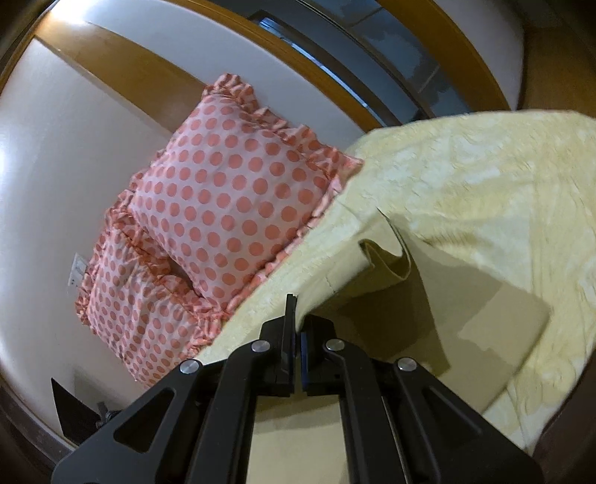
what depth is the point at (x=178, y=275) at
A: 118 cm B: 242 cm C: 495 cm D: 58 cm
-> D
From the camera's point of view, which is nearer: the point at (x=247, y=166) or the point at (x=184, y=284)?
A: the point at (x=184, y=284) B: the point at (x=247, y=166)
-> B
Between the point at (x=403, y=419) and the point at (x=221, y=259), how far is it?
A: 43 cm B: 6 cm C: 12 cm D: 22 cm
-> A
